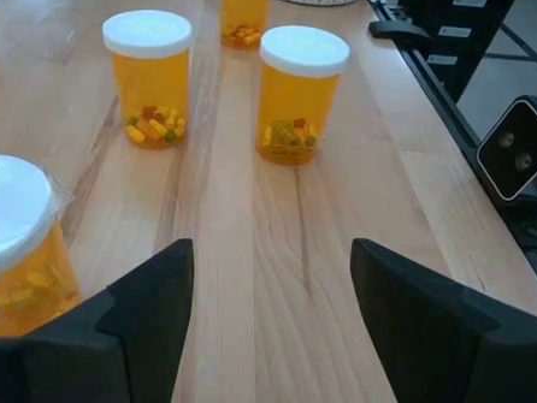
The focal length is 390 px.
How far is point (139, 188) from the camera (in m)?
0.207
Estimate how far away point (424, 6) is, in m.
0.546
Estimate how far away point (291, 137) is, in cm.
21.7
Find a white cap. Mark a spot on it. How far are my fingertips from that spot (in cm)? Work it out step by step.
Where the fingertips would meet: pixel (275, 258), depth ≈ 11.0 cm
White cap: pixel (301, 48), depth ≈ 19.2 cm
Ahead = object depth − fingertip depth = 19.2 − 11.0 = 8.2 cm
Right of the fingertips ≈ 2.1 cm
Down from the fingertips ≈ -8.9 cm
Straight-line distance = √(ahead² + right² + down²) = √(8.2² + 2.1² + (-8.9)²) = 12.3 cm
